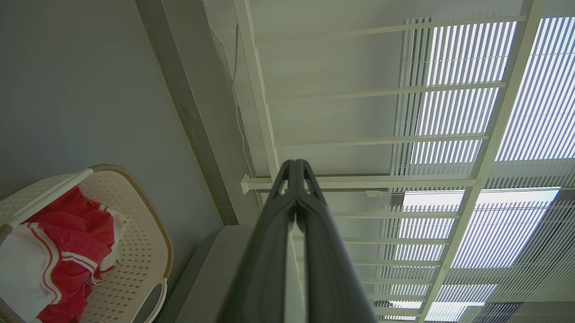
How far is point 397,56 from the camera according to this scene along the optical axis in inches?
32.77

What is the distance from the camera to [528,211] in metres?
1.00

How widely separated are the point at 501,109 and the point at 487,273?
1.14 metres

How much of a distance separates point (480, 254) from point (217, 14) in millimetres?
1762

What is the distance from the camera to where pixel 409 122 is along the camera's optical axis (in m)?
0.83

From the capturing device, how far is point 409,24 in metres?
0.73

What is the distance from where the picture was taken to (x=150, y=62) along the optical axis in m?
0.59

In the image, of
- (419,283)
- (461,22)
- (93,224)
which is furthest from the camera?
(419,283)

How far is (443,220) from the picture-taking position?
1.02 m

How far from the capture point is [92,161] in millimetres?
436

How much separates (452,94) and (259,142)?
2.677ft

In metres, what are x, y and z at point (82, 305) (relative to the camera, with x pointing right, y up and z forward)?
(-0.341, -0.254, 0.338)

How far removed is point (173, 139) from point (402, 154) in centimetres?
88.3

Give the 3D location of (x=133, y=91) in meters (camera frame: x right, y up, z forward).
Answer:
(-0.386, 0.159, 0.539)

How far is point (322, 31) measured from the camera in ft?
2.72

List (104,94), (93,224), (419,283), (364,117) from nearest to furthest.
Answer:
(93,224) < (104,94) < (364,117) < (419,283)

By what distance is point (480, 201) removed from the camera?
101.8 centimetres

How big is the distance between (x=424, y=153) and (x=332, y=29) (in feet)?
2.04

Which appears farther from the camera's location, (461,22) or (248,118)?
(248,118)

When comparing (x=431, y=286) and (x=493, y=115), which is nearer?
(x=493, y=115)

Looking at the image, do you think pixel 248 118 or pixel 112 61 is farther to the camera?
pixel 248 118

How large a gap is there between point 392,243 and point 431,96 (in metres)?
0.76

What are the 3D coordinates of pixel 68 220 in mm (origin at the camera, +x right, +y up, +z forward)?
(-359, -110, 340)
